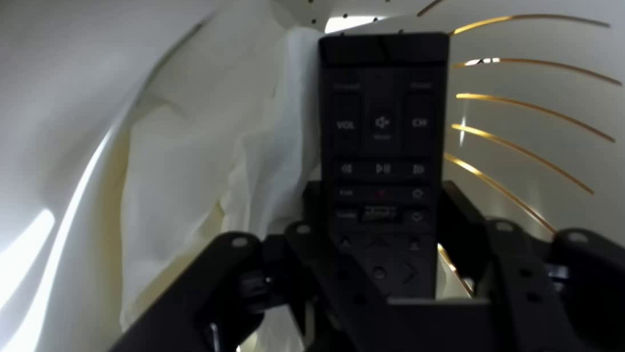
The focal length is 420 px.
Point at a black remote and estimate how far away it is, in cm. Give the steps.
Position in the image: (384, 70)
Endpoints: (322, 166), (440, 166)
Apparent span = 440 - 322 = 118 px
True span: about 4.0 cm
Distance = focal length * true span / apparent span = 420 * 4.0 / 118 = 14.2 cm
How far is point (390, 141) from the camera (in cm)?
14.0
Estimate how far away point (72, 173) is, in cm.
24.3
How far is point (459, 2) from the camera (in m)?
0.249
